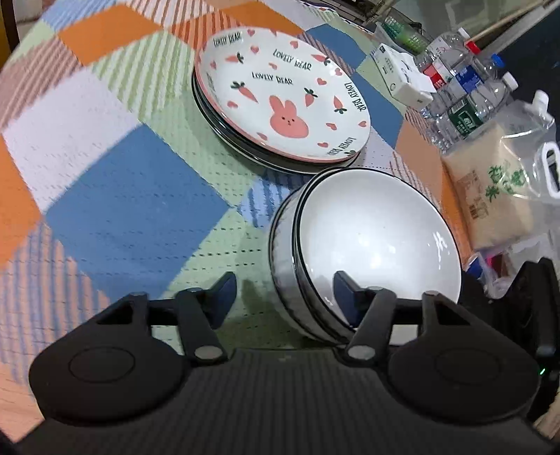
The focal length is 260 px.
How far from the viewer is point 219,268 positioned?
0.655 ft

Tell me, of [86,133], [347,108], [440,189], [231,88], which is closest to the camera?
[86,133]

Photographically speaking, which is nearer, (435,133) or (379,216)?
(379,216)

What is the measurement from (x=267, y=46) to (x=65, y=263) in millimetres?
316

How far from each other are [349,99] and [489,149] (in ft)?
0.899

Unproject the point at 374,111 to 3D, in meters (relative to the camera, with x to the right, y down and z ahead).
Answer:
(0.149, -0.177, 0.389)

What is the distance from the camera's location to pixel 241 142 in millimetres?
202

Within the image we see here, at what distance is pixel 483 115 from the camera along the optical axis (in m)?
0.354

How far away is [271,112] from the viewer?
25.0 centimetres

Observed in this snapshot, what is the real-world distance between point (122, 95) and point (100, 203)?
119mm

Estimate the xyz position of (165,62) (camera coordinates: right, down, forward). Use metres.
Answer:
(-0.138, -0.181, 0.243)

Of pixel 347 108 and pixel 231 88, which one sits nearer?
pixel 231 88

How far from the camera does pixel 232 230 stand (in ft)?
0.709

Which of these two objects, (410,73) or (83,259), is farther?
(410,73)

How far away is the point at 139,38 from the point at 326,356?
1.239ft

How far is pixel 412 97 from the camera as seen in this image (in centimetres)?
44.0

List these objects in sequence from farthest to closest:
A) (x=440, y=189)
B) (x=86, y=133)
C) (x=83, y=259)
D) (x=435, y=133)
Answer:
1. (x=435, y=133)
2. (x=440, y=189)
3. (x=86, y=133)
4. (x=83, y=259)

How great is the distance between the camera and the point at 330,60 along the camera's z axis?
29.7cm

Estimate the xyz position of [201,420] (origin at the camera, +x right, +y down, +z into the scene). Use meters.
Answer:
(-0.016, 0.040, 0.038)

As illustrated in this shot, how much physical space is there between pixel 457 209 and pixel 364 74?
0.311 meters

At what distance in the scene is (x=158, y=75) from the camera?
0.765ft

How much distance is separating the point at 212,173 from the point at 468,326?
0.217 m

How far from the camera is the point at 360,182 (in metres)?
0.176
